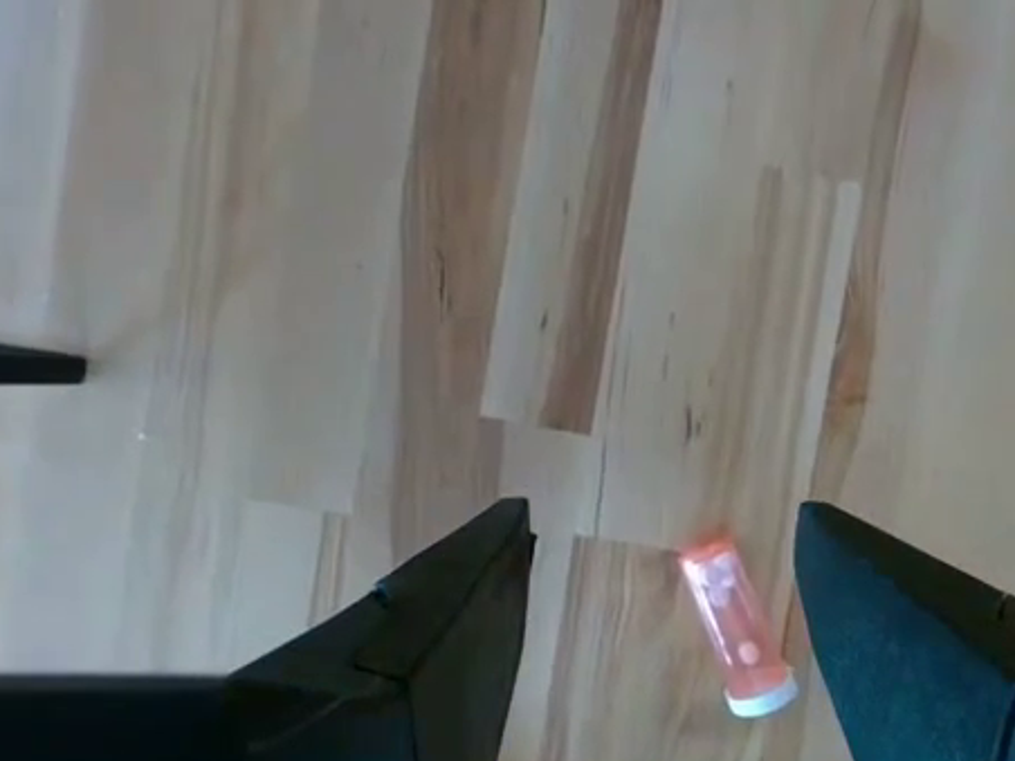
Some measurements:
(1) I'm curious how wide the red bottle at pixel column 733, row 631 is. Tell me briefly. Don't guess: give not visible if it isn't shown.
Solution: roughly 0.024 metres
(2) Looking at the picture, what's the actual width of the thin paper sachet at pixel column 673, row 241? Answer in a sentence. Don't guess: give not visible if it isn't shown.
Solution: not visible
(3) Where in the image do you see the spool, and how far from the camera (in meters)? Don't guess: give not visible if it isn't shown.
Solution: not visible
